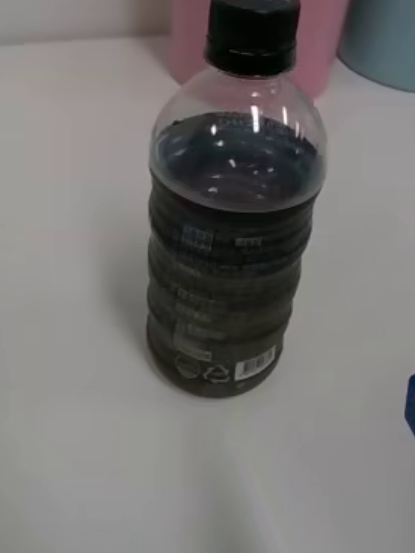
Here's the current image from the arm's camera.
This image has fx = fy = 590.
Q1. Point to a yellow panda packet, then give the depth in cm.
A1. No yellow panda packet in view.

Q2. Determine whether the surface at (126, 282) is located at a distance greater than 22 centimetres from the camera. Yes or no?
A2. Yes.

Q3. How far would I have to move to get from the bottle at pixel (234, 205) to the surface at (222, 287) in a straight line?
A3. 4.1 centimetres.

